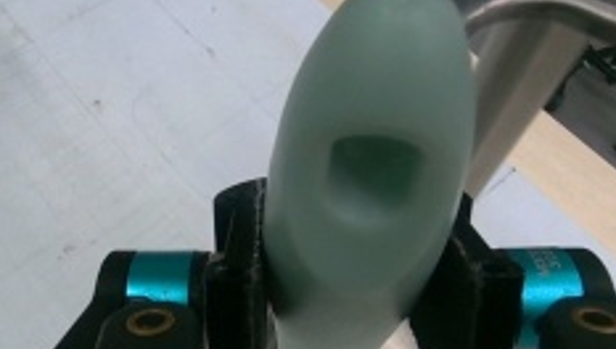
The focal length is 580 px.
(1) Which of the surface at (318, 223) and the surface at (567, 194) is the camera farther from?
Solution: surface at (567, 194)
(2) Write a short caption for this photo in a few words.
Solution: Gripper holding a smooth pale green object
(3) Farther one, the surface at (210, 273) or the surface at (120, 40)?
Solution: surface at (120, 40)
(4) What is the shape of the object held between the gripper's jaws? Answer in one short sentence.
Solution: It is an elongated, rounded oval with a hollow in its face.
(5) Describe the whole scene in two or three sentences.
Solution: A black gripper with shiny teal parts holds a smooth, pale green, rounded object with a darker hollow in it. Behind it is a pale, slightly marked surface with a light wood-coloured strip on the right. A curved metallic piece is visible at the upper right.
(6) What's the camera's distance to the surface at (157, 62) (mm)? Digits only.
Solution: 557
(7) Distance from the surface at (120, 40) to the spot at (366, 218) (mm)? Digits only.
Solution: 541
